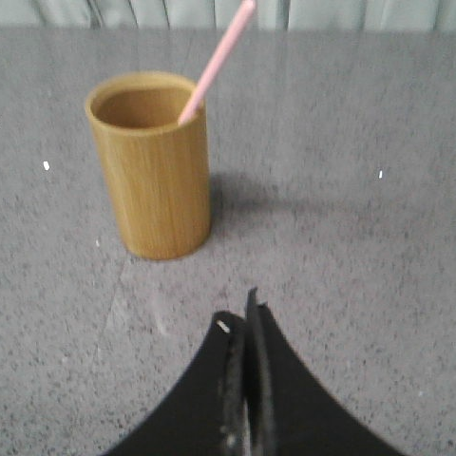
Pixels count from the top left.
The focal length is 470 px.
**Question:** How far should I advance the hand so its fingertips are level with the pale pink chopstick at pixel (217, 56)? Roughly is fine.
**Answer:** 20 cm from the fingertips.

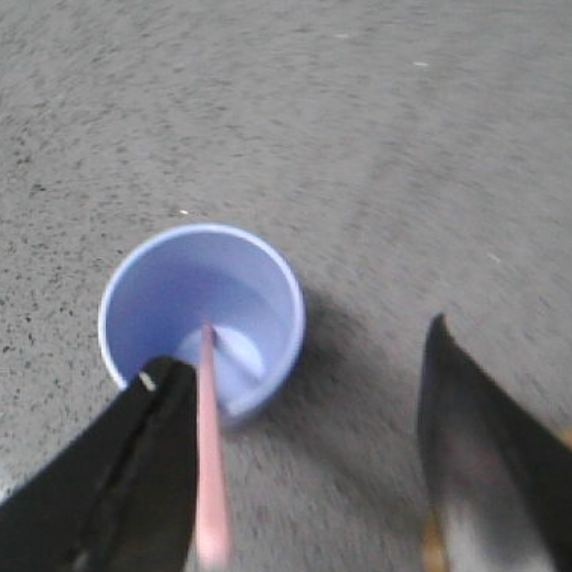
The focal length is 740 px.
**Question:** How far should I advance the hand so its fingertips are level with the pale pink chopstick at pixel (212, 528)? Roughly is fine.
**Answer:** 4 cm from the fingertips.

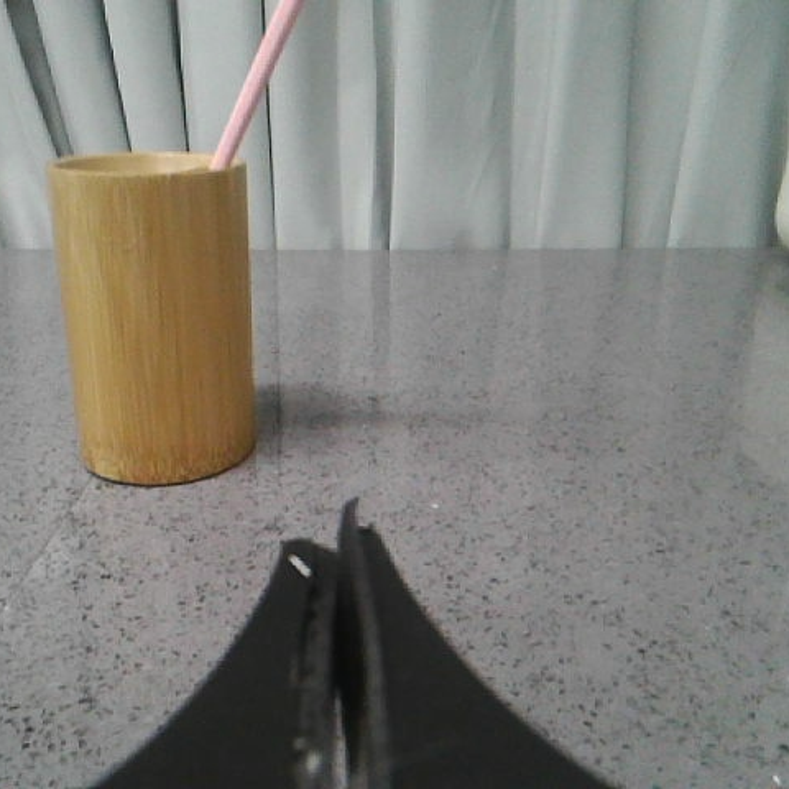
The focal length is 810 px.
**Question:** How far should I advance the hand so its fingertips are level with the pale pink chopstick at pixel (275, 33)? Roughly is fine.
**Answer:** 23 cm from the fingertips.

